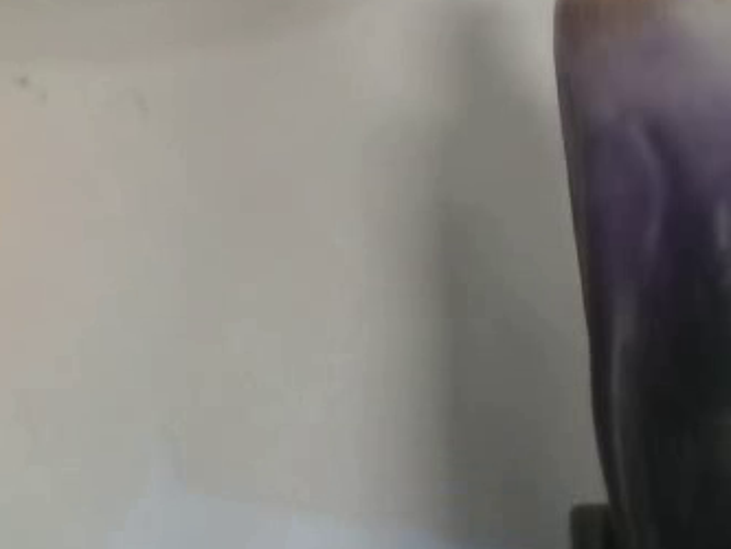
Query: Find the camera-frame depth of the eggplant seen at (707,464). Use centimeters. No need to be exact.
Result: Approximately 14 centimeters.
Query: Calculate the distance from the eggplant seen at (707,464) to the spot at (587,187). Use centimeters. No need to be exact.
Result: roughly 3 centimeters
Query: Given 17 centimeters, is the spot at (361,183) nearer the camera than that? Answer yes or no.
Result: No
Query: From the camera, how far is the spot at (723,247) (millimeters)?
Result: Around 144 millimeters.
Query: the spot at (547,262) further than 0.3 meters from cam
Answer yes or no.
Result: No
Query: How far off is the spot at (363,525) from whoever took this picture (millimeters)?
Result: It's roughly 224 millimeters from the lens.
